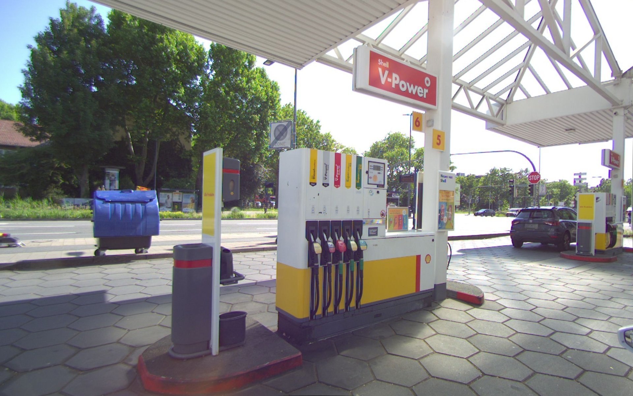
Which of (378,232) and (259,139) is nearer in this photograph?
(378,232)

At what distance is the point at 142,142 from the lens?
3751 cm

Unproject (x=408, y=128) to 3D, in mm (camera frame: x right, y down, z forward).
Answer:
(1428, -1098, 5140)

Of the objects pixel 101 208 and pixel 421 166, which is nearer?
pixel 421 166

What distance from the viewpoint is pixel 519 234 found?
11.8 metres

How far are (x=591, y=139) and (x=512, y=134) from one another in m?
4.44

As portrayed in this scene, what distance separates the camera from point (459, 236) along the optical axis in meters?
15.3

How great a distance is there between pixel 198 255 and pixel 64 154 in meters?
32.3

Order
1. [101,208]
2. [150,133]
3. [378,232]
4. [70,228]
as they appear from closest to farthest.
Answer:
[378,232]
[101,208]
[70,228]
[150,133]

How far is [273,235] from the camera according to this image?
11.7 ft

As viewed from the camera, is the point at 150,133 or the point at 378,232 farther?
the point at 150,133

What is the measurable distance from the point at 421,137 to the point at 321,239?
104 inches

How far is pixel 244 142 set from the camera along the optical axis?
39.3 meters

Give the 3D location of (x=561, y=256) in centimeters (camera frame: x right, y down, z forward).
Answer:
(674, 151, 902)

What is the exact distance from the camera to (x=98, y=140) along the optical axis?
3178 centimetres

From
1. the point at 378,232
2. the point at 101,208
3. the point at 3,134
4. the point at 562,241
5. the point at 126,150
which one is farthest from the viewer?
the point at 3,134

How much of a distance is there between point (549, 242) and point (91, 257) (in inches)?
614

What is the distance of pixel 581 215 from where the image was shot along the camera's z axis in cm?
959

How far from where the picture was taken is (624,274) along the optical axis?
22.8 ft

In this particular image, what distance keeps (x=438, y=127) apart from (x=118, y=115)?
45.8m

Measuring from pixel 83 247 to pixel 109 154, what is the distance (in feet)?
124

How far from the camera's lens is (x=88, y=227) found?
22.3 feet

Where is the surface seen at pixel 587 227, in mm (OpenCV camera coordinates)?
(7741, 747, 9377)
